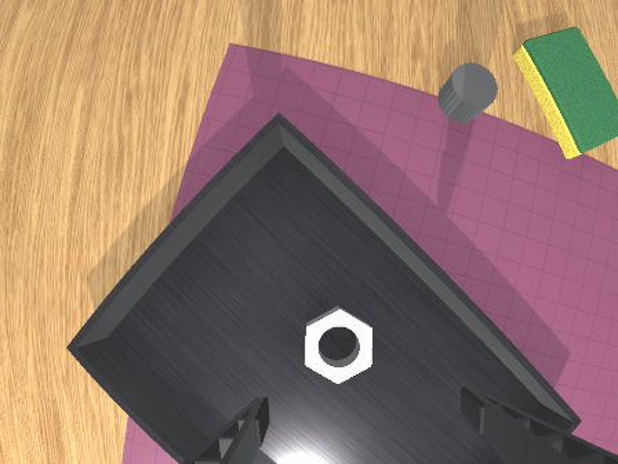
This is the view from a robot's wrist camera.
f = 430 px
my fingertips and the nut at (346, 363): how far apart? 82mm.
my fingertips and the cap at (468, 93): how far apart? 192mm.
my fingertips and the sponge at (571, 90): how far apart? 252mm.
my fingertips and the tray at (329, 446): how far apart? 116mm.
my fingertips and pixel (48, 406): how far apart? 246mm.
